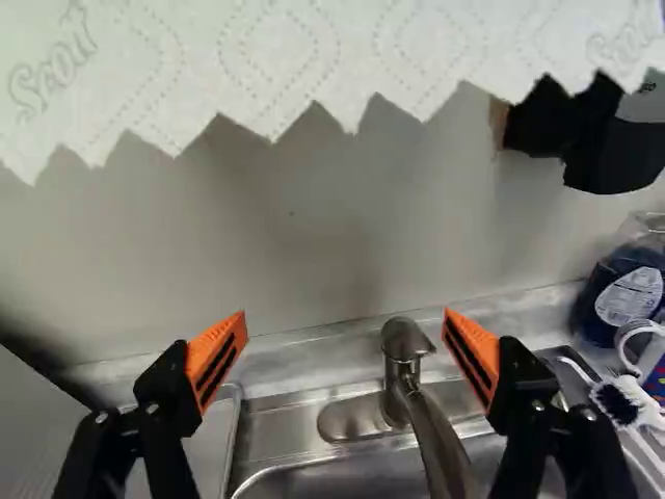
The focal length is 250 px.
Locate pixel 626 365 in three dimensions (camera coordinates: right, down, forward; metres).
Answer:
(0.400, 0.148, 0.337)

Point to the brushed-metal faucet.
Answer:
(404, 359)

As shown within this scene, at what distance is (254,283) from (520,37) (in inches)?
13.76

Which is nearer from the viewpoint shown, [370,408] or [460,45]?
[460,45]

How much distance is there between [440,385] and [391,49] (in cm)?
44.4

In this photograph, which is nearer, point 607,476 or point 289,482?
point 607,476

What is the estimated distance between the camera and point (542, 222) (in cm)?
34.5

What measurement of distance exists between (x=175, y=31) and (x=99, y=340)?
0.51m

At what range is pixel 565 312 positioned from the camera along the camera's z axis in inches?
16.49

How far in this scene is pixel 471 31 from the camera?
0.07 m

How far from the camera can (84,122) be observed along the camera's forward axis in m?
0.06

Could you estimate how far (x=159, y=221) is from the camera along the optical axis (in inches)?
11.36

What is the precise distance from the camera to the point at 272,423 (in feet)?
1.28

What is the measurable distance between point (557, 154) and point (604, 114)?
0.172 feet

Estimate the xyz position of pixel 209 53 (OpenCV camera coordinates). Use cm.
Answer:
(-3.4, -5.3, 6.3)

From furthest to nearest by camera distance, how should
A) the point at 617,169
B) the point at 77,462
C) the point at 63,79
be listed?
1. the point at 617,169
2. the point at 77,462
3. the point at 63,79

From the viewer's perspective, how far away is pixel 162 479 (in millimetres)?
80

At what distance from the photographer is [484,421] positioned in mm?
354
